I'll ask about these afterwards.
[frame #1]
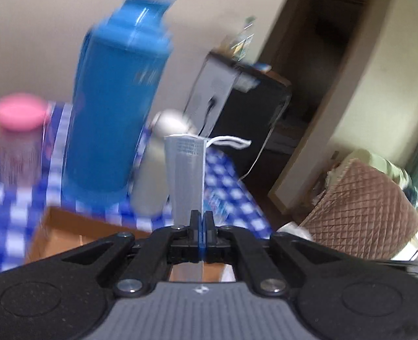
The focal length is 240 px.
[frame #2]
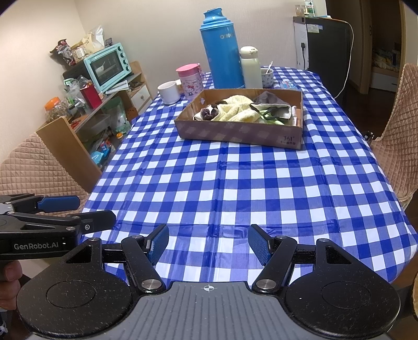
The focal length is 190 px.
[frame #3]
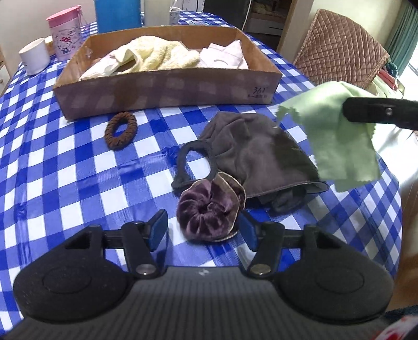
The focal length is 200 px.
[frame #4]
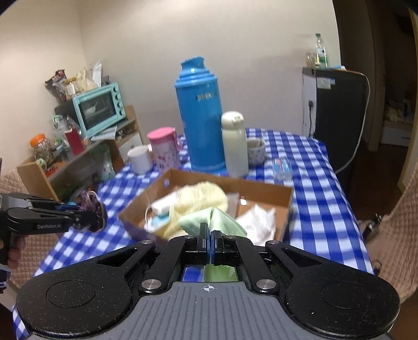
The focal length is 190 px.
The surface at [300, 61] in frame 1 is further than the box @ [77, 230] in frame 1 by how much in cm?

251.9 cm.

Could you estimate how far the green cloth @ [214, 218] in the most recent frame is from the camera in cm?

13.3 cm.

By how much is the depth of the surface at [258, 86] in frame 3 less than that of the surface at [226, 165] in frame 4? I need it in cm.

31.0 cm.

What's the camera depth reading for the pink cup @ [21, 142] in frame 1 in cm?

28.8 cm.

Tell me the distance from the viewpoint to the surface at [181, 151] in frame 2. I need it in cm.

53.0 cm.

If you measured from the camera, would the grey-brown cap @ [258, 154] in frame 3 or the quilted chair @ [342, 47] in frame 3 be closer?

The grey-brown cap.

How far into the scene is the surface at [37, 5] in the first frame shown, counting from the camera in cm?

62.5 cm.

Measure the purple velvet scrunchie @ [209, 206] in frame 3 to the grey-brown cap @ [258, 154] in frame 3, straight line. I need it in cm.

9.1 cm.

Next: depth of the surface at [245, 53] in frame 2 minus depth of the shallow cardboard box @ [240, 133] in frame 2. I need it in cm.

9.5 cm.

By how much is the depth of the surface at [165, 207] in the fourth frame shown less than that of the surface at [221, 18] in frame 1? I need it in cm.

50.7 cm.

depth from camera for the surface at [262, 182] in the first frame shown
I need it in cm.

257.3 cm.

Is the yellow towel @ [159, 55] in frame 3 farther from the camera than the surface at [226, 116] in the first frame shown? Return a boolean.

False

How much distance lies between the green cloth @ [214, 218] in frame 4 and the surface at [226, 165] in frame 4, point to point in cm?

45.8 cm.

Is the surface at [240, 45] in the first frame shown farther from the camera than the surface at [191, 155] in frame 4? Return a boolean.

True

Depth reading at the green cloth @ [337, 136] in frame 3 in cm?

13.2 cm.

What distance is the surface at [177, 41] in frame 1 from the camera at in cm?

97.8 cm.

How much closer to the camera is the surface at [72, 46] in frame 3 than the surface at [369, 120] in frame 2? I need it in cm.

120.9 cm.

